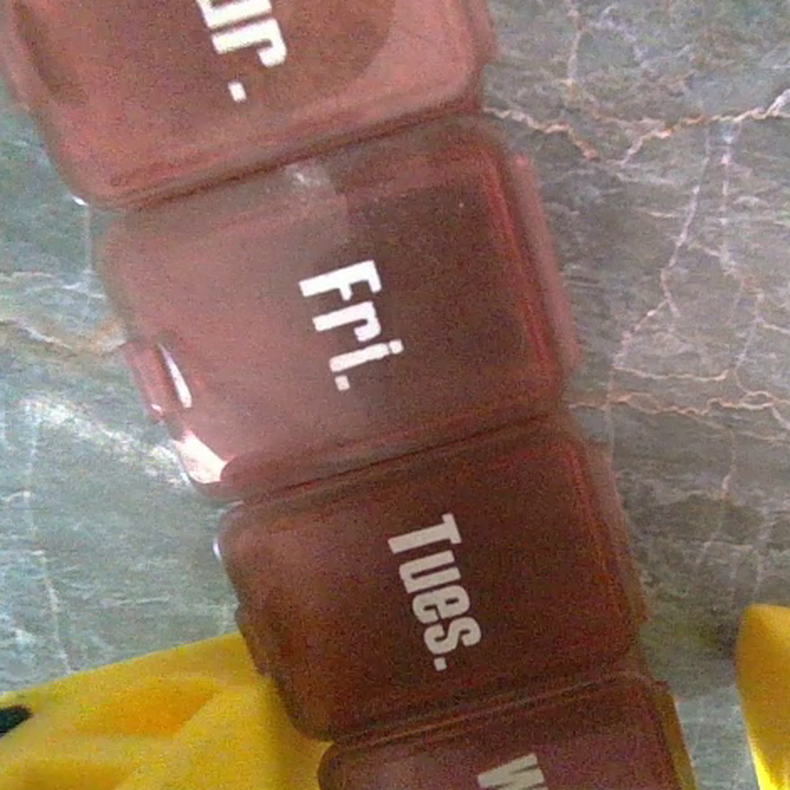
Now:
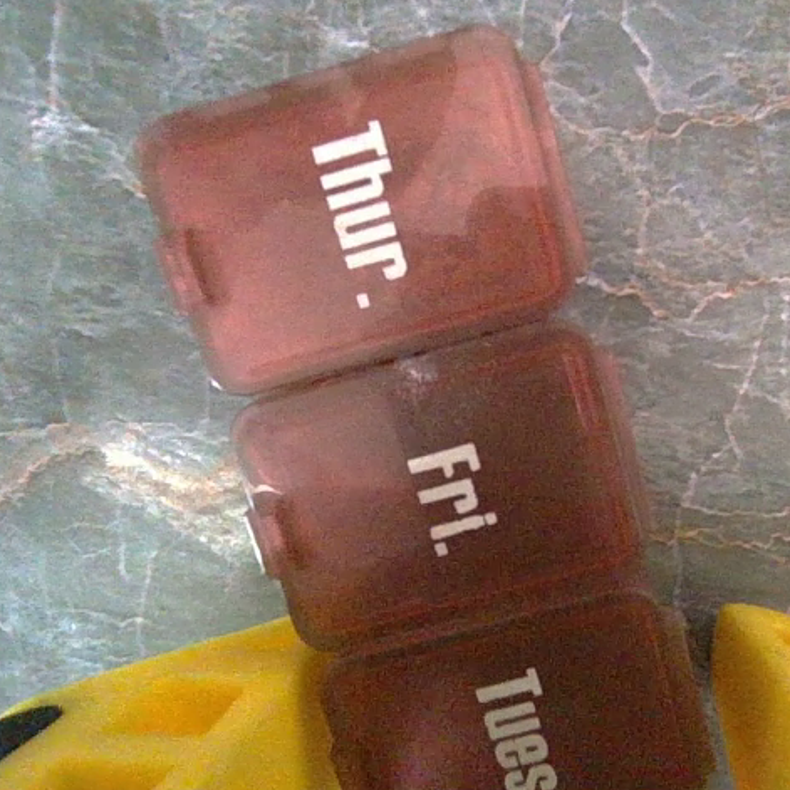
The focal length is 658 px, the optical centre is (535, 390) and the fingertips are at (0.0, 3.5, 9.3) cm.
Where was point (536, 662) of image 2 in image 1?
[453, 507]
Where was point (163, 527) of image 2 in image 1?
[49, 392]
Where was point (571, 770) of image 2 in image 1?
[494, 623]
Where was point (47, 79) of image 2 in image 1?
out of view
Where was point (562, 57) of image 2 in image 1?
out of view
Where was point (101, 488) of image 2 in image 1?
out of view
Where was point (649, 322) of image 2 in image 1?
[580, 164]
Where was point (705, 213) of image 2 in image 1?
[641, 40]
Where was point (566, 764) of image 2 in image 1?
[489, 616]
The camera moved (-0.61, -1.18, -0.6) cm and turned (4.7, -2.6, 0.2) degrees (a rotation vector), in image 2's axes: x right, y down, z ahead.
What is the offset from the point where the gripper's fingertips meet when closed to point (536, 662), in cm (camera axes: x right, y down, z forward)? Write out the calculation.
In image 1: (453, 507)
Lens distortion: small
Without the rotation = (453, 507) rotated by (-4.7, 2.6, -0.2) degrees = (482, 563)
Shift in y = 563 - 662 = -99 px
Pixels from centre = 563 - 390 = 173 px
Depth = (focal length × move down - pixels from centre × move ahead) / shift = (658 × (-1.18) - 173 × (-0.6)) / (-99) = (-776.44 - (-103.8)) / (-99) = -672.64 / (-99) = 6.8 cm
Right of the camera = (x - centre x) × depth / focal length = (536 - 535) × 6.8 / 658 = 0.0 cm
Down from the camera = (y - centre y) × depth / focal length = (662 - 390) × 6.8 / 658 = 2.8 cm
Offset = (right, down, depth) - fingertips = (0.0, 2.8, 6.8) - (0.0, 3.5, 9.3) = (0.0, -0.7, -2.5) cm
Between the fingers? maybe
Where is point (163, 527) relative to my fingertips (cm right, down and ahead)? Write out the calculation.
In image 1: (49, 392)
Lens distortion: small
Without the rotation = (49, 392) rotated by (-4.7, 2.6, -0.2) degrees = (92, 447)
Shift in y = 447 - 527 = -80 px
Pixels from centre = 447 - 390 = 57 px
Depth = (focal length × move down - pixels from centre × move ahead) / shift = (658 × (-1.18) - 57 × (-0.6)) / (-80) = (-776.44 - (-34.2)) / (-80) = -742.24 / (-80) = 9.3 cm
Right of the camera = (x - centre x) × depth / focal length = (163 - 535) × 9.3 / 658 = -5.3 cm
Down from the camera = (y - centre y) × depth / focal length = (527 - 390) × 9.3 / 658 = 1.9 cm
Offset = (right, down, depth) - fingertips = (-5.3, 1.9, 9.3) - (0.0, 3.5, 9.3) = (-5.3, -1.6, 0.0) cm
Between the fingers? no
